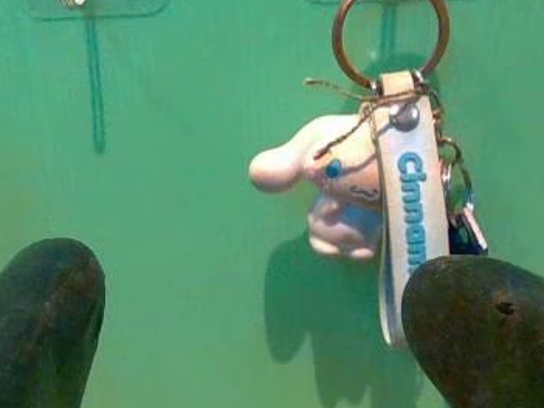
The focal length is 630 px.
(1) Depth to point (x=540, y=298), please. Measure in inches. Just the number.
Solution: 3.1
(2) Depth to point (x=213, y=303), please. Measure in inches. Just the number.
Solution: 8.0
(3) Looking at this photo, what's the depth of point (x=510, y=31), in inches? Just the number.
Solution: 5.8
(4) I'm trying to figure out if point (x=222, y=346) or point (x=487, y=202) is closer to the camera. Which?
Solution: point (x=487, y=202)
